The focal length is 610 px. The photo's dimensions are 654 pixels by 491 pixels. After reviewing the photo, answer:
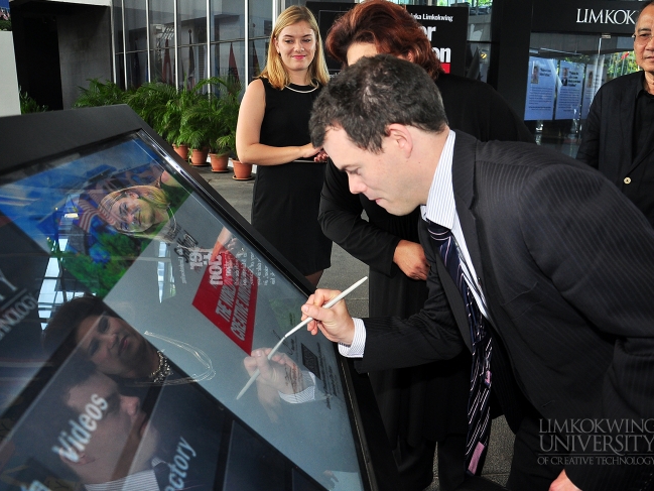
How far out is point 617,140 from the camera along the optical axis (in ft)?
10.4

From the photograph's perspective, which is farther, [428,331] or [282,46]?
[282,46]

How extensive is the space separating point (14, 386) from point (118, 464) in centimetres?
12

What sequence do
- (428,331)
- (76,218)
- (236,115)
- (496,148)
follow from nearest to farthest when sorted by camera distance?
1. (76,218)
2. (496,148)
3. (428,331)
4. (236,115)

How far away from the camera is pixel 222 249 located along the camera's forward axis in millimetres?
1285

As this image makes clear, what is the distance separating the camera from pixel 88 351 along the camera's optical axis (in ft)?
2.12

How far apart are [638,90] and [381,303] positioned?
1975 millimetres

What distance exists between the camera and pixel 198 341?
879 mm

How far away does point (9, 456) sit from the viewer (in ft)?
1.59

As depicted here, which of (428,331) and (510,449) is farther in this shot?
(510,449)

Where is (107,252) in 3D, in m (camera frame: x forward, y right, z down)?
(0.88, -0.32, 0.01)

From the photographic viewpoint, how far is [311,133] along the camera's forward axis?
1263 millimetres

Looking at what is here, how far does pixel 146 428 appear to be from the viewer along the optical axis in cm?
63

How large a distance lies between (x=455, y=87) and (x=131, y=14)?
55.2 ft

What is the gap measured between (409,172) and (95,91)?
1563 centimetres

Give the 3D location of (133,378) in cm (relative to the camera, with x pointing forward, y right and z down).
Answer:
(67, -21, 15)

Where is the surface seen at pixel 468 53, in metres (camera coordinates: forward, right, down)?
(8.84, 2.03, -2.75)

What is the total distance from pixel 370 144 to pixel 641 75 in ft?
8.61

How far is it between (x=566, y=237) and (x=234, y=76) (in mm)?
11494

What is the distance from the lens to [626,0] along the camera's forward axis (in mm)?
7797

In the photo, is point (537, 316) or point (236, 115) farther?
point (236, 115)

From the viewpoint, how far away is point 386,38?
1.80 meters

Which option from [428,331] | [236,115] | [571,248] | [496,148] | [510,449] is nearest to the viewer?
[571,248]
